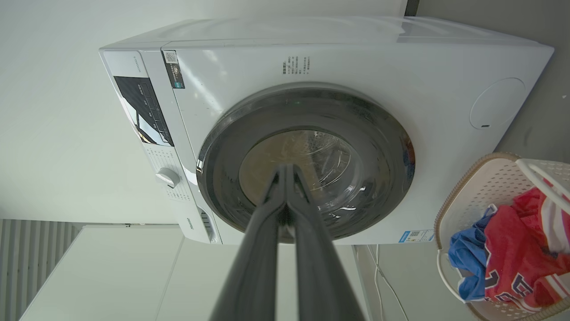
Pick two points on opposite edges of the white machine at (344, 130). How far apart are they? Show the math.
Physical size ≈ 80.9 cm
Endpoints: (135, 130), (505, 130)
Size in the image = 505 - 135 = 370 px
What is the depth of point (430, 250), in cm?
78.1
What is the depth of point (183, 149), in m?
0.495
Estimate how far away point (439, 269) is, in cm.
49.0
